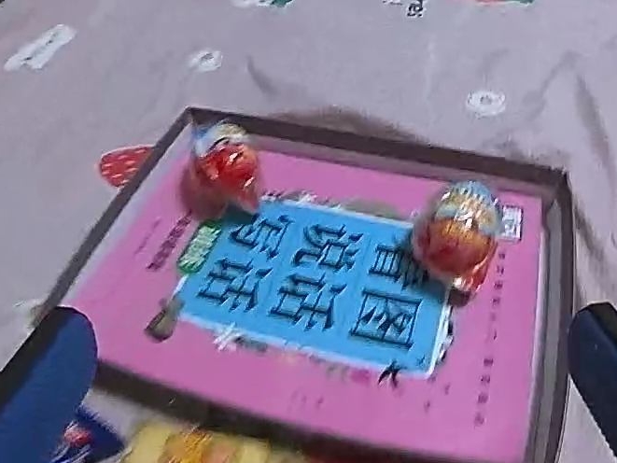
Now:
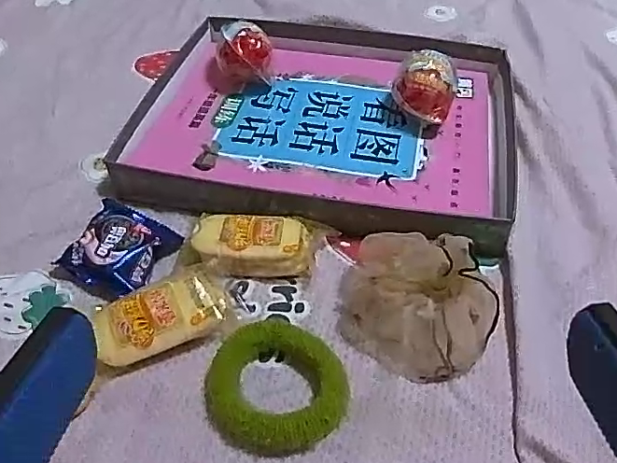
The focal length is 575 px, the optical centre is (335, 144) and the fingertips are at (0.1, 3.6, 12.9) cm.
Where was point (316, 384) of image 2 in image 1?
out of view
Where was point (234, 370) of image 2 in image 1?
out of view
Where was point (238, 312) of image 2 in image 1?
out of view
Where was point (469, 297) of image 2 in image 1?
out of view
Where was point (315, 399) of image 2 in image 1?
out of view
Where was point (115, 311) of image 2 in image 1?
out of view
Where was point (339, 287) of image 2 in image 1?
out of view
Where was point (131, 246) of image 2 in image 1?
[54, 456]
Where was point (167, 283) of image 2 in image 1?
out of view
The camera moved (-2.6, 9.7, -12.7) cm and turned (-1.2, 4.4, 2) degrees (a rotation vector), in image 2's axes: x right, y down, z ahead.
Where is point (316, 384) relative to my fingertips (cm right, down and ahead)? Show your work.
Match in image 1: out of view, so can't triangulate
Depth by eye ~ 29.9 cm
Right of the camera ~ -1.1 cm
Down from the camera ~ 13.3 cm
From the fingertips = (right, down, depth) - fingertips = (-1.1, 13.3, 29.9) - (0.1, 3.6, 12.9) = (-1.2, 9.7, 17.0) cm
Between the fingers? no
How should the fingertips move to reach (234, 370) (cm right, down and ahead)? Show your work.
Match in image 1: out of view, so can't triangulate
Depth by eye ~ 29.3 cm
Right of the camera ~ -5.5 cm
Down from the camera ~ 12.3 cm
From the fingertips = (right, down, depth) - fingertips = (-5.5, 12.3, 29.3) - (0.1, 3.6, 12.9) = (-5.6, 8.7, 16.4) cm
Between the fingers? no
